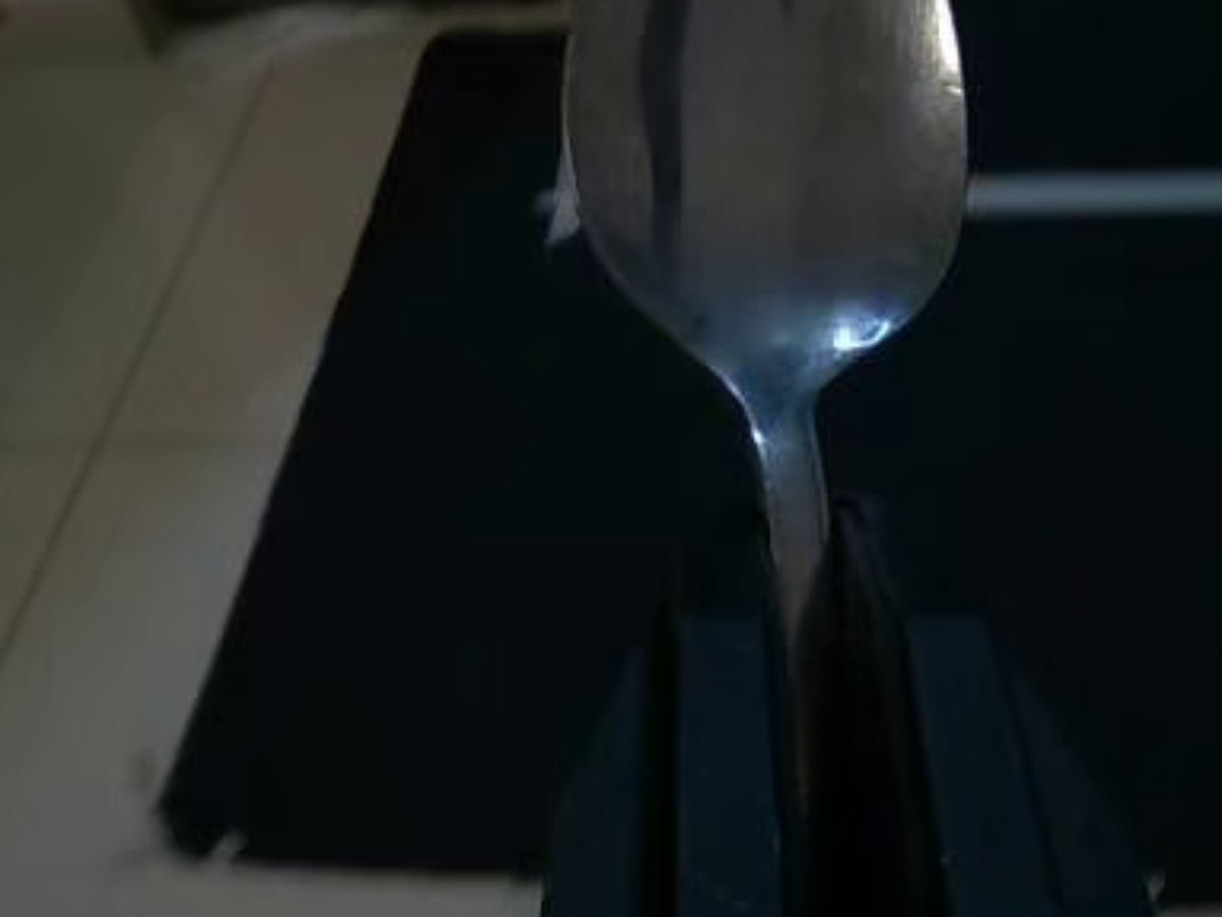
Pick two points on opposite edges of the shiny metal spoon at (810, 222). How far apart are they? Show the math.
Actual size ≈ 3.6 cm
Edges: (602, 257), (963, 197)
Size in the image = √((963 − 602)² + (257 − 197)²) = 366 px
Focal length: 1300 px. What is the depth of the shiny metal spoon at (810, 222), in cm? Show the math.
Depth = focal length × actual size ÷ size in the image = 1300 × 3.6 ÷ 366 = 12.8 cm
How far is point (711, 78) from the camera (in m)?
0.12
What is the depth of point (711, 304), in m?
0.12
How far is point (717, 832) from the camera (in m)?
0.07
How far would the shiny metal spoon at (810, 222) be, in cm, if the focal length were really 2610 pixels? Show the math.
Depth = focal length × actual size ÷ size in the image = 2610 × 3.6 ÷ 366 = 25.7 cm
